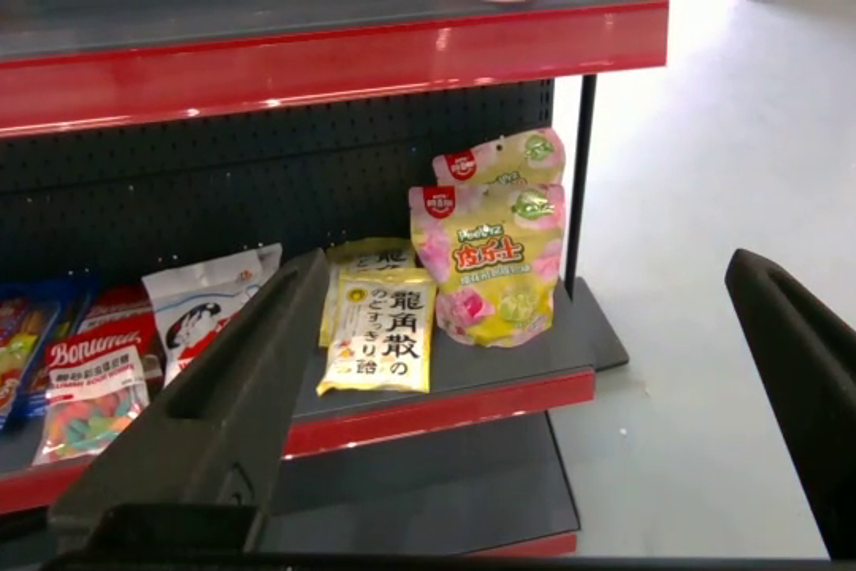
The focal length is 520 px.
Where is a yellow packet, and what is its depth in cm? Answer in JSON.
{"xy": [379, 351], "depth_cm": 63.1}
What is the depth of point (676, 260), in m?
1.46
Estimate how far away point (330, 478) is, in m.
0.96
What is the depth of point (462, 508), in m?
0.93
